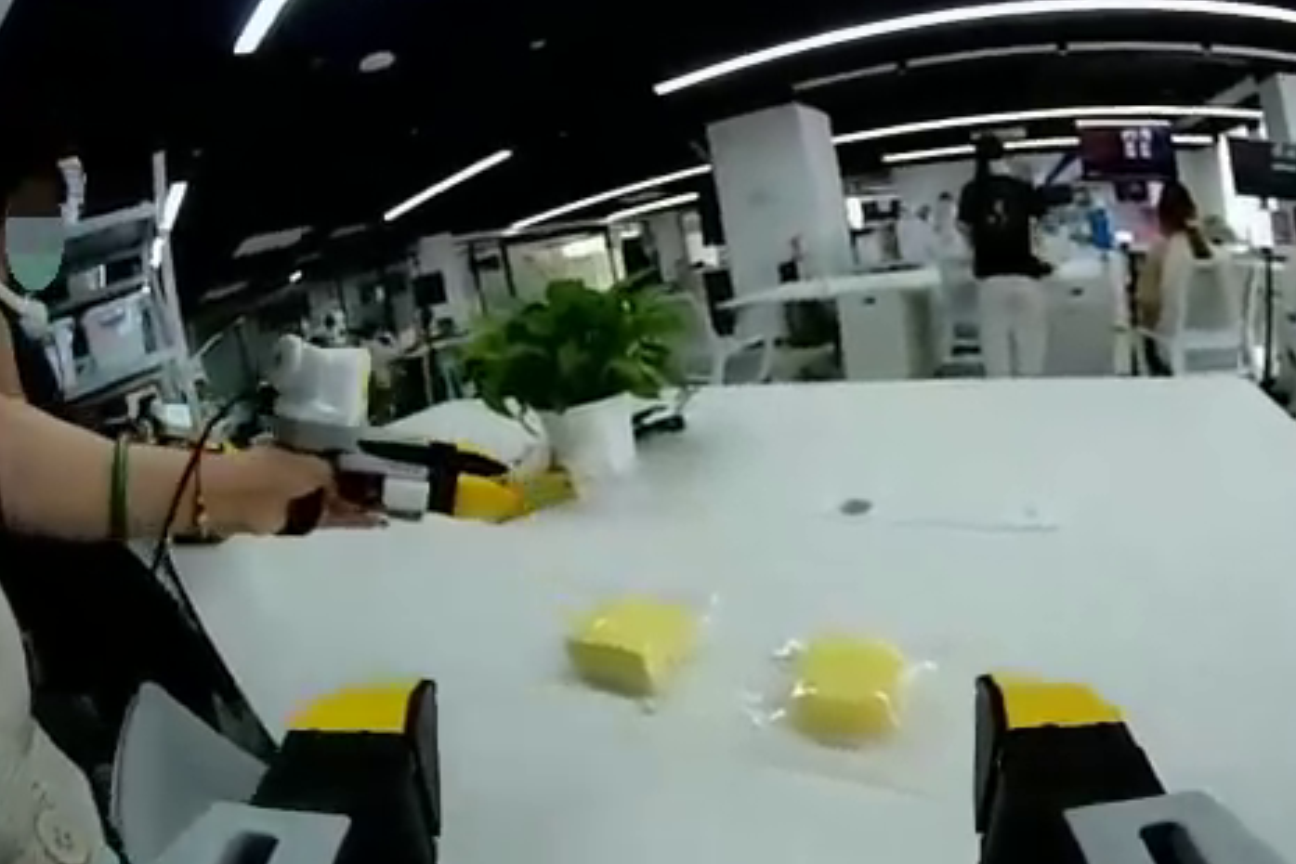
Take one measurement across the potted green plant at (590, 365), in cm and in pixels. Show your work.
True size ≈ 26.5 cm
Opposite edges: (500, 316), (647, 397)
Size in pixels = sqrt((647 - 500)^2 + (397 - 316)^2) = 168 px
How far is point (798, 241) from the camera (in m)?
5.601
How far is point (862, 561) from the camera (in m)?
0.568
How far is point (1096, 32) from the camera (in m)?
3.401
